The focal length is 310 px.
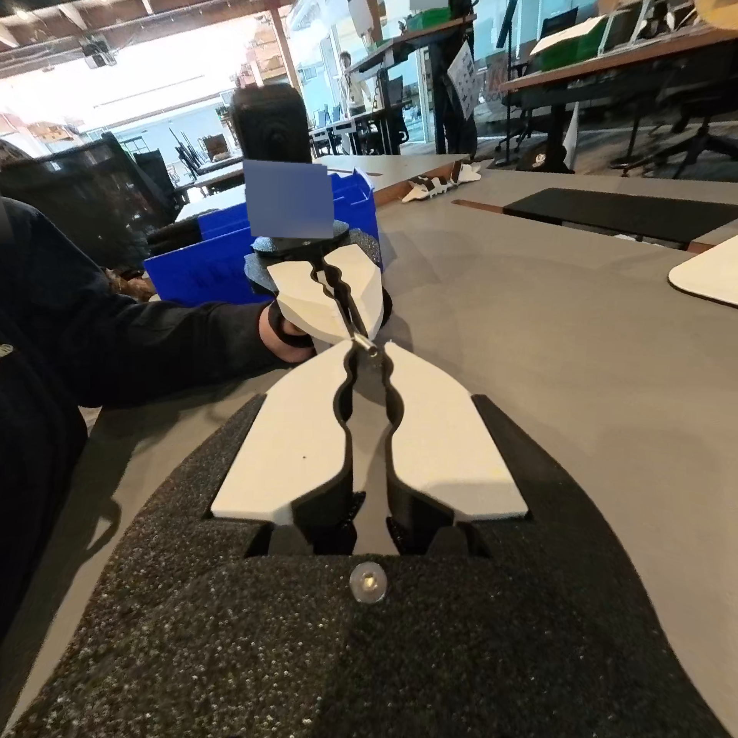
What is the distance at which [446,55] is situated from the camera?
8.643 feet

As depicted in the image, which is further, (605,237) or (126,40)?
(126,40)

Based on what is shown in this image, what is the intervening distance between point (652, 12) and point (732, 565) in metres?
2.44

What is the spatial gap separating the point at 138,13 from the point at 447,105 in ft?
17.54

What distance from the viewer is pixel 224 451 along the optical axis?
7.5 cm

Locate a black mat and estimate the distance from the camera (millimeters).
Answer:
[623, 215], 371 millimeters

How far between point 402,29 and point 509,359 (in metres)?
4.15

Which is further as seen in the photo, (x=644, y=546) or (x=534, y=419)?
(x=534, y=419)

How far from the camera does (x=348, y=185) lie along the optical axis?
51.2cm

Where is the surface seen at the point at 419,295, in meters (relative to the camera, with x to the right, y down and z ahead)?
(0.057, -0.083, 0.348)

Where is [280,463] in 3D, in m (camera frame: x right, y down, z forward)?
(-0.021, 0.022, 0.072)

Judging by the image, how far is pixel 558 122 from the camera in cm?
188.2

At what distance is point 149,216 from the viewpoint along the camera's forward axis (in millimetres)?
1265

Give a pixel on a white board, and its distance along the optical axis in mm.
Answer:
(707,271), 254 mm

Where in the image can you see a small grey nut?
(367,344)

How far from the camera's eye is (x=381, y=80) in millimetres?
3330

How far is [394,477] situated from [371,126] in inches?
203.21

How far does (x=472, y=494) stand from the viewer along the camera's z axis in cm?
6.6

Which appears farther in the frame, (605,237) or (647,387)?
(605,237)

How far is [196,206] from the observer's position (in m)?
1.30

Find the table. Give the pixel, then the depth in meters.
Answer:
(519, 319), 0.274 meters
